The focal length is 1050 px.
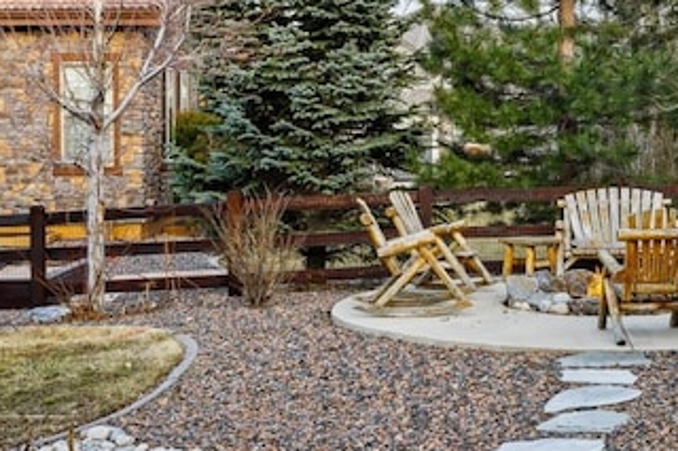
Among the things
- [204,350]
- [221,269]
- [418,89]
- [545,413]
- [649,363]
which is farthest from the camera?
[418,89]

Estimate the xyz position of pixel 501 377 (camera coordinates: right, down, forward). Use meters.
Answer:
(0.89, 0.83, 5.72)

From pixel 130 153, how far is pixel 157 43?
5.04m

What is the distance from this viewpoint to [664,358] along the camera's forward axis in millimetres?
5854

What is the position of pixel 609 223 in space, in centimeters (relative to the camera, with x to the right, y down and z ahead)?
(225, -1, 856)

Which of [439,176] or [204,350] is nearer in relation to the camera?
[204,350]

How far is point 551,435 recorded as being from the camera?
177 inches

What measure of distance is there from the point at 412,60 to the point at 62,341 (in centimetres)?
599

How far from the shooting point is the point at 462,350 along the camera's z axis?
21.3 feet

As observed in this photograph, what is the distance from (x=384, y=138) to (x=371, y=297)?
4.06 metres

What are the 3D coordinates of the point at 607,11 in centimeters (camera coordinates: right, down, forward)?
(316, -253, 1198)

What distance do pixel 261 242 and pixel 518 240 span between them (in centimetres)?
224

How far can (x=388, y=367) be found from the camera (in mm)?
6135

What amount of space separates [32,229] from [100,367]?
2987mm

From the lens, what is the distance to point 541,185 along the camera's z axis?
11.1 m

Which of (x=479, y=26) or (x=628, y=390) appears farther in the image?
(x=479, y=26)

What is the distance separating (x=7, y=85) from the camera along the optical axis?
46.3 ft

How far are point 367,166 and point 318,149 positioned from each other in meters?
0.64

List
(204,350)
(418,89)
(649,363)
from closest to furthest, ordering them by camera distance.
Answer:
(649,363), (204,350), (418,89)

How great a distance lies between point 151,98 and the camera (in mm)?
14378

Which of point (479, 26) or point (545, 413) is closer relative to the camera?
point (545, 413)

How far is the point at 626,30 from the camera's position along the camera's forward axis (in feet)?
37.7

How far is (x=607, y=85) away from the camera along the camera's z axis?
34.7 feet
